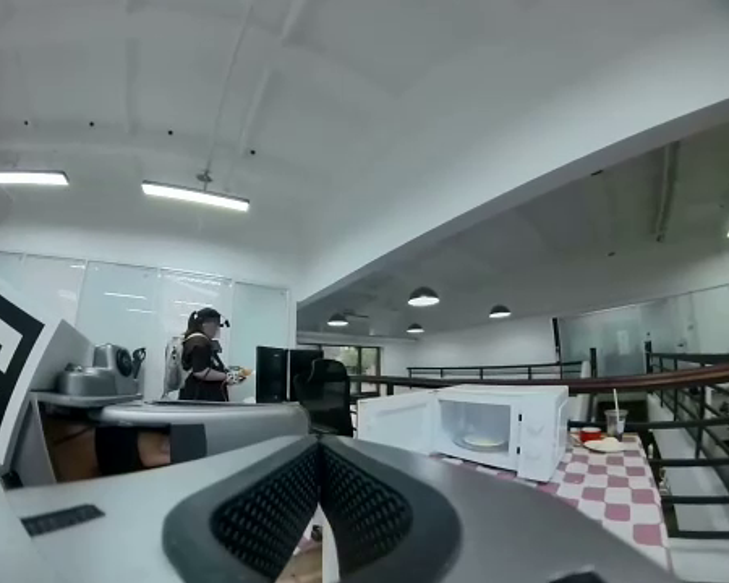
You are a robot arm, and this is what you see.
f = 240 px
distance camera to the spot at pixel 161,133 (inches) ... 85.4
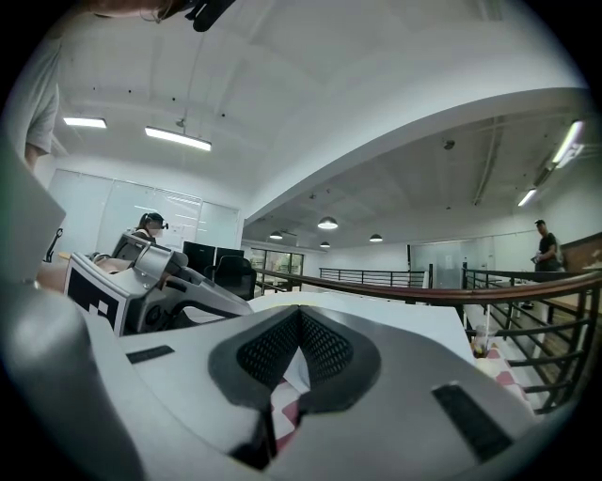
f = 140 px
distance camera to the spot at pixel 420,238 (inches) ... 154.4
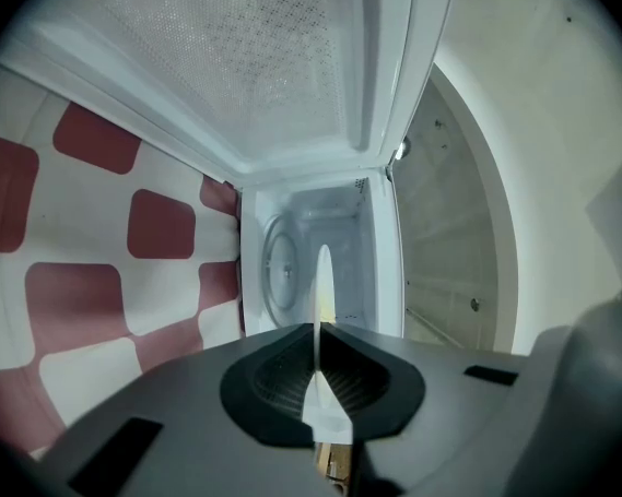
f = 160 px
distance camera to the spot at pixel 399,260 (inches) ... 8.1
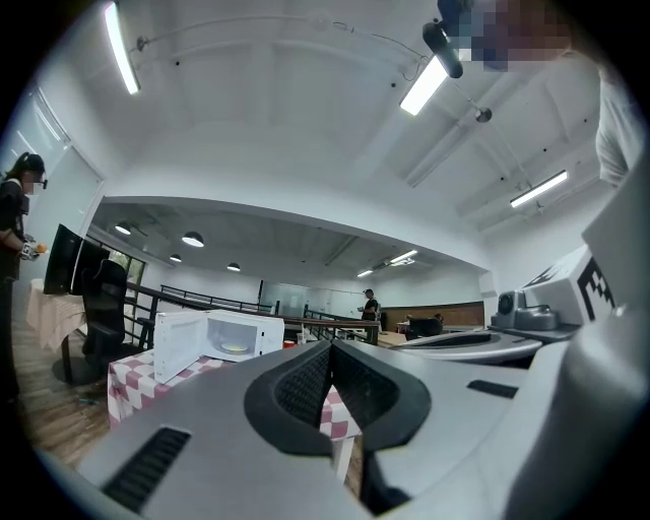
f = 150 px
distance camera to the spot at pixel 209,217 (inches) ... 144.8
